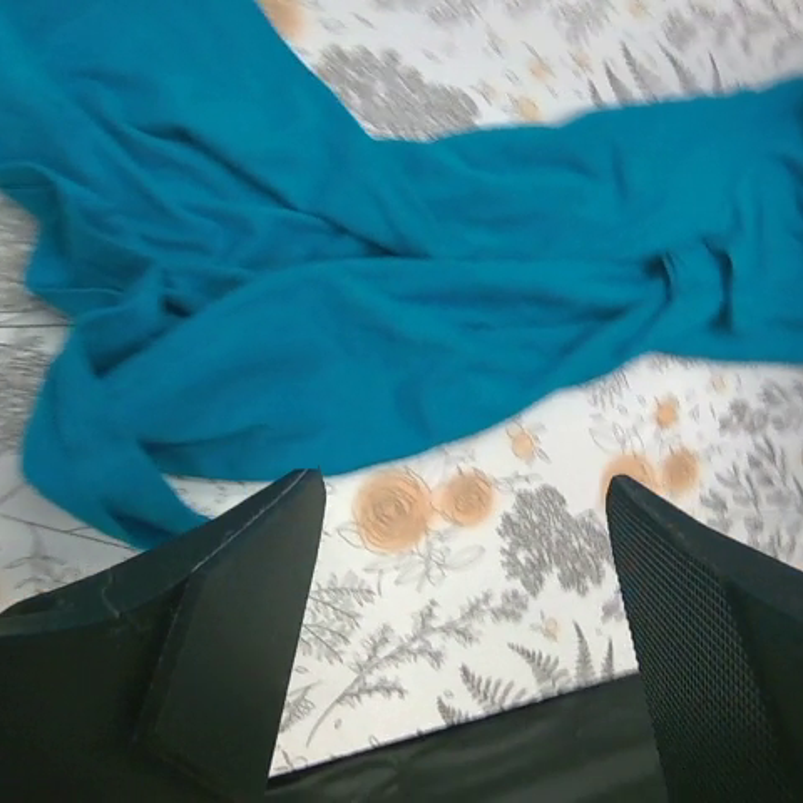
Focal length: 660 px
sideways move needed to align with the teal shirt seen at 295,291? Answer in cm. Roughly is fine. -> left by 7
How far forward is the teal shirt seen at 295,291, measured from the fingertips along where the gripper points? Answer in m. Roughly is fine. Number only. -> 0.13
